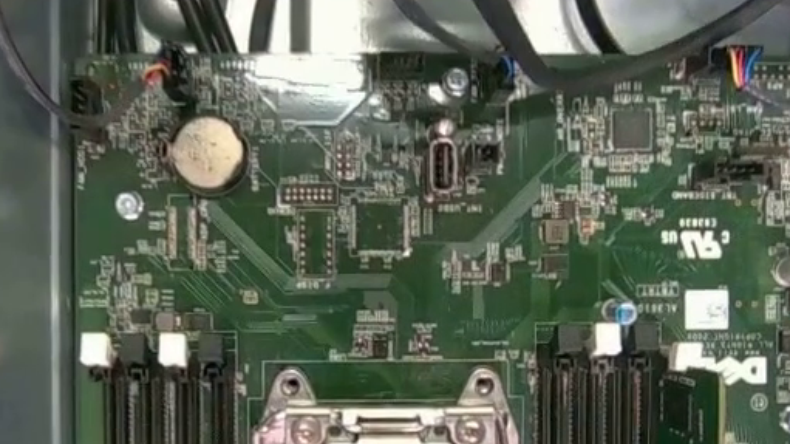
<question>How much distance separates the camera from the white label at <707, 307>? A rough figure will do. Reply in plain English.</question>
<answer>The camera sees the white label at <707, 307> at a depth of 18 cm.</answer>
